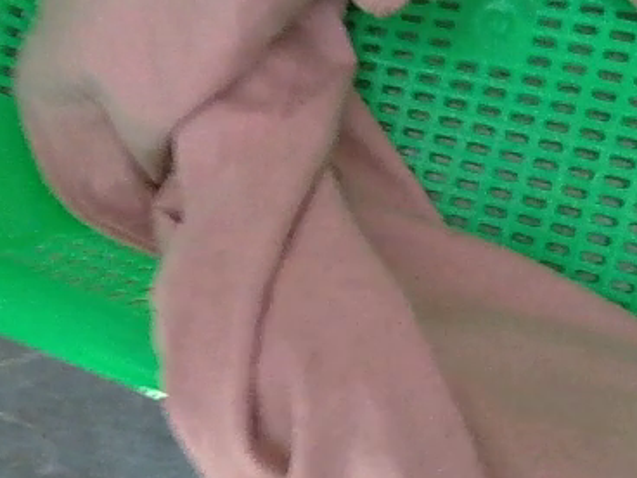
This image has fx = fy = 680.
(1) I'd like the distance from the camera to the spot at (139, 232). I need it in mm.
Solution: 242 mm.
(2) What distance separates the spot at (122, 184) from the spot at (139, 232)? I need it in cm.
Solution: 2.6 cm.
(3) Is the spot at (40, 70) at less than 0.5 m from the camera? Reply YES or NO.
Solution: YES.
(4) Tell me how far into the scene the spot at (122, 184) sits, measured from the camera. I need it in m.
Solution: 0.256 m.
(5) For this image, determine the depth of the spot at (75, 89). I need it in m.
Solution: 0.241 m.
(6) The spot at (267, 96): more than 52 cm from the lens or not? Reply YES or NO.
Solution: NO.
